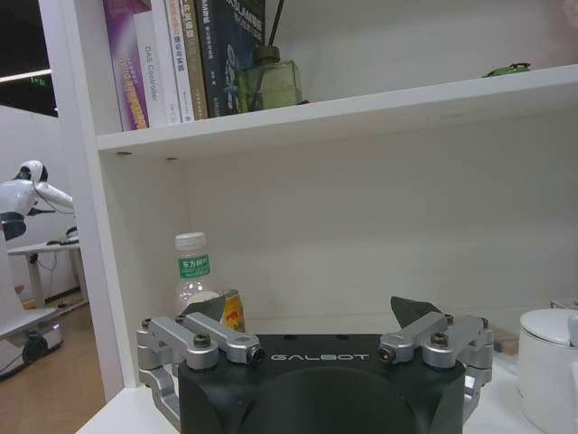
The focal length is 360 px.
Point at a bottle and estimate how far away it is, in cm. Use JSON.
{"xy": [269, 85], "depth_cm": 52.8}
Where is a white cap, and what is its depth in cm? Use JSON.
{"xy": [195, 240], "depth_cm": 47.6}
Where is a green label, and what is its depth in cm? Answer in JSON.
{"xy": [191, 267], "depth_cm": 47.4}
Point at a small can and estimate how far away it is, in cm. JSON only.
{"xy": [233, 316], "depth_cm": 55.9}
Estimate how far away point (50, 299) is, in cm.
390.8
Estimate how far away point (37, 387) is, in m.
2.101
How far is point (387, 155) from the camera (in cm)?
62.6
